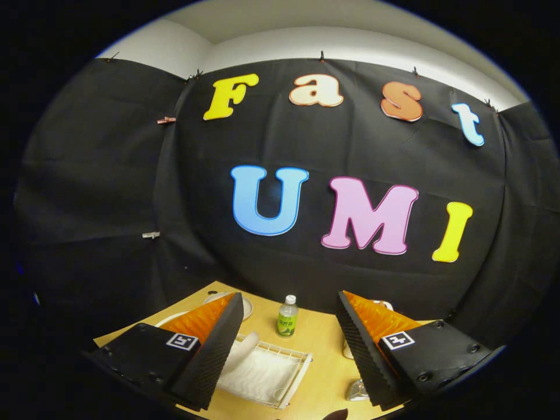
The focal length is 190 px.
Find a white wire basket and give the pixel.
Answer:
(289,359)

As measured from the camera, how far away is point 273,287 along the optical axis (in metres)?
0.783

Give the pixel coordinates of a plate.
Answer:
(246, 307)

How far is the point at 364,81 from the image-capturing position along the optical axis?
0.603 metres

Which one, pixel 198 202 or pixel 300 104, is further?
pixel 198 202

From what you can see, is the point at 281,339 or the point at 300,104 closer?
the point at 281,339

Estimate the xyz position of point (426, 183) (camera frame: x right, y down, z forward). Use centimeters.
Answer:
(56.6, -12.7, 57.9)

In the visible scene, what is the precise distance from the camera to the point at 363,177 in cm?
65.3

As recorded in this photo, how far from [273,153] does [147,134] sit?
0.713 metres

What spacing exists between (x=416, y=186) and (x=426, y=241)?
254mm

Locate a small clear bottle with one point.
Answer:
(287,318)

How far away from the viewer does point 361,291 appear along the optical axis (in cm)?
67.4

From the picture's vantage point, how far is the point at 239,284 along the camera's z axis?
2.800ft

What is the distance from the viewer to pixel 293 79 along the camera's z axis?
69.5 centimetres

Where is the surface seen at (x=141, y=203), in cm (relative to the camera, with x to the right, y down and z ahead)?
(-71.4, -4.8, 79.4)

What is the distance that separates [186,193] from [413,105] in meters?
1.170

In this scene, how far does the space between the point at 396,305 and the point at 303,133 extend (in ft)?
3.068

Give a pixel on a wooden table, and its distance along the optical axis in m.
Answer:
[324,355], 0.398 m

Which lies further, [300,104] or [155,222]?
[155,222]

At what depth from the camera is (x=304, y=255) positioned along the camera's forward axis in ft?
2.402

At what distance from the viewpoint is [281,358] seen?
382 mm
